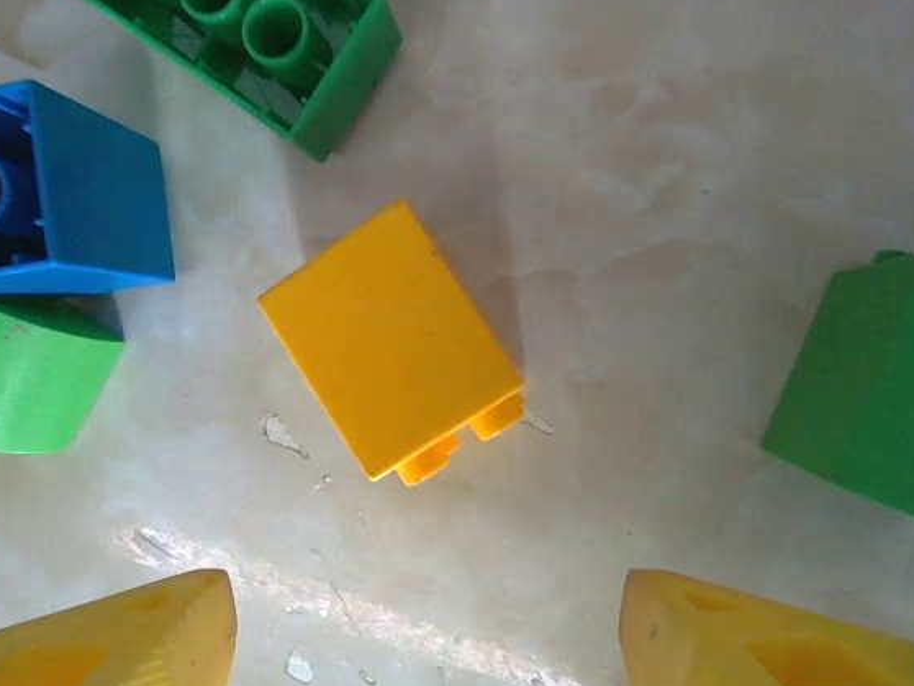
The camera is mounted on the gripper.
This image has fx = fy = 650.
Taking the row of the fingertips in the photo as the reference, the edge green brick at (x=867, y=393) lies above it.
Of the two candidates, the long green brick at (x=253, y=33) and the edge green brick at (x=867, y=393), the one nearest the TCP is the edge green brick.
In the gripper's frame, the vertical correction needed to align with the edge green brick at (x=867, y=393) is 24 mm up.
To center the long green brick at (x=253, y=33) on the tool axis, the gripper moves 33 mm left and 75 mm up.
